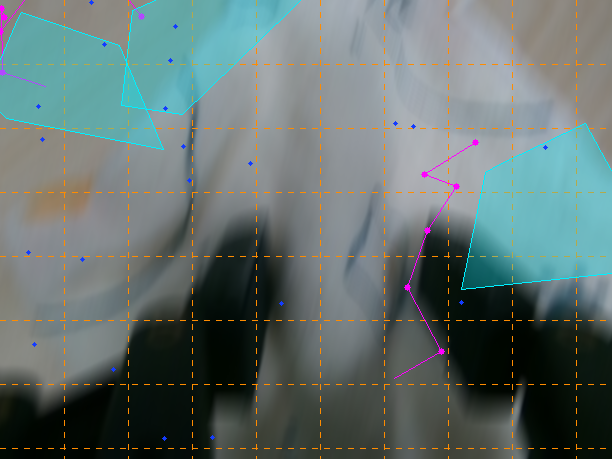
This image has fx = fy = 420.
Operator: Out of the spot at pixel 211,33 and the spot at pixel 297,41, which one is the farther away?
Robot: spot at pixel 211,33
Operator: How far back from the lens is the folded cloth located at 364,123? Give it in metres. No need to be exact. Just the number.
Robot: 0.10
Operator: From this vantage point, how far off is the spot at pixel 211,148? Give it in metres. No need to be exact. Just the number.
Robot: 0.10
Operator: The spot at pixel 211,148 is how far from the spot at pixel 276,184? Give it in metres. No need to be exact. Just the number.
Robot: 0.02
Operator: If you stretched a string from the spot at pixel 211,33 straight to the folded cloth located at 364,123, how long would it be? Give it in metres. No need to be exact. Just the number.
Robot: 0.06
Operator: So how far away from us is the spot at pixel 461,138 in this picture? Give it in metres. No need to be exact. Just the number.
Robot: 0.10
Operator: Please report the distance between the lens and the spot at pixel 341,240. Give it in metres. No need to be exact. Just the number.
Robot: 0.09
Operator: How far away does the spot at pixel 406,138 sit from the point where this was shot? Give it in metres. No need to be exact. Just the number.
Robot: 0.10
